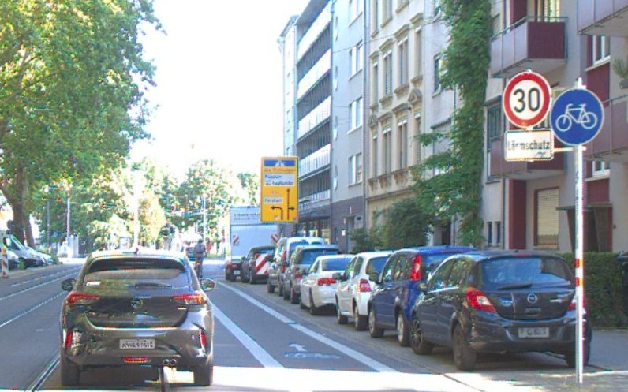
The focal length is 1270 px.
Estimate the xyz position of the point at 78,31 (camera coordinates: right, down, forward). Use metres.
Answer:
(-10.42, -6.94, 55.98)

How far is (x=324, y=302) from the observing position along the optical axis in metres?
30.0

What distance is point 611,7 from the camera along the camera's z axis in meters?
28.7

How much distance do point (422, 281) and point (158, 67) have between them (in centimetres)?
4866

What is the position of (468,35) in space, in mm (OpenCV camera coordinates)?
(4825, -4791, 40958)

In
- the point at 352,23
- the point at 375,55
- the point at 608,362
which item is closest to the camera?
the point at 608,362

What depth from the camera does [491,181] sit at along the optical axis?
41.1 meters

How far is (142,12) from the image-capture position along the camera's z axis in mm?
56885

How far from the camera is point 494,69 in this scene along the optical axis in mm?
38304

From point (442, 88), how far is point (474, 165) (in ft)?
9.02

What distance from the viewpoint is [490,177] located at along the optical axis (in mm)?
41424

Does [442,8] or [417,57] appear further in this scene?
[417,57]

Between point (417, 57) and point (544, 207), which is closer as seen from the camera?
point (544, 207)

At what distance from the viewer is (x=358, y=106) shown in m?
67.7

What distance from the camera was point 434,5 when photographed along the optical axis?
49.6 metres

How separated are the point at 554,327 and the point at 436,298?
192 cm

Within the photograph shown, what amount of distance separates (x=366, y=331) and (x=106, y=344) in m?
11.5

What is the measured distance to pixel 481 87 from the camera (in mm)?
41905

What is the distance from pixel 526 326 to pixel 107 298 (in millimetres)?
5771

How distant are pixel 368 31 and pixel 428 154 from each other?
50.3 feet

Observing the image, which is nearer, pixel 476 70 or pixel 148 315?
pixel 148 315

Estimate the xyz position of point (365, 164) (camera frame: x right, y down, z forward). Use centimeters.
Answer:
(254, -150, 6436)

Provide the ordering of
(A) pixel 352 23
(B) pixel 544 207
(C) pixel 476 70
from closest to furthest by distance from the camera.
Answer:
(B) pixel 544 207
(C) pixel 476 70
(A) pixel 352 23
